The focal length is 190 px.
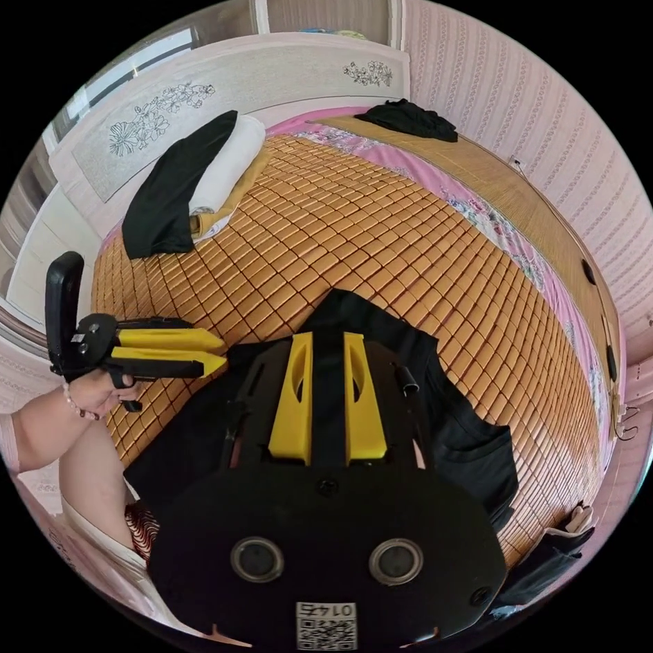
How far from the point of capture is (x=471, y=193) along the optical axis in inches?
16.59

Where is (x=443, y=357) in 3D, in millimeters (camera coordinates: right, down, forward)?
(174, 45, 256)

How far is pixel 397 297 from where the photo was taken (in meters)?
0.289

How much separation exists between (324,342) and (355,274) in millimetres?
123

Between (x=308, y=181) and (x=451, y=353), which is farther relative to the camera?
(x=308, y=181)

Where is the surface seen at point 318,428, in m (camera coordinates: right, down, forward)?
(-0.010, 0.127, 0.222)

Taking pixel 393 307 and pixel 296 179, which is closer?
pixel 393 307

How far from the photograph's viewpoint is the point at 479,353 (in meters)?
0.256

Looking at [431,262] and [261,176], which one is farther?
[261,176]

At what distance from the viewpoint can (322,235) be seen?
1.086 ft

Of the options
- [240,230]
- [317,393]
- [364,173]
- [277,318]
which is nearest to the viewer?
[317,393]

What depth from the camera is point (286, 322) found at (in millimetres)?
276

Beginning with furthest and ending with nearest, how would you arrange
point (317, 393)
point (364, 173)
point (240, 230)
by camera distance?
point (364, 173), point (240, 230), point (317, 393)

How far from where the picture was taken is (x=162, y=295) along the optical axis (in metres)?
0.299

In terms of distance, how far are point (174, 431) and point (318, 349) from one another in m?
0.256

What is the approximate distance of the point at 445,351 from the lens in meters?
0.259

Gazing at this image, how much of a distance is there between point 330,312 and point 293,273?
9.3cm

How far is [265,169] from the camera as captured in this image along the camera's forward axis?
0.446 metres

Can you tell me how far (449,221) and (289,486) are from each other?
51.8 centimetres

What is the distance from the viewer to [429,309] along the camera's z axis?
0.283 metres

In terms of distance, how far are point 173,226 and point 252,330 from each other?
0.852 feet

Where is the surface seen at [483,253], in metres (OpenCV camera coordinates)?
(0.349, -0.167, 0.330)

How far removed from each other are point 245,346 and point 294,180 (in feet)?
1.369
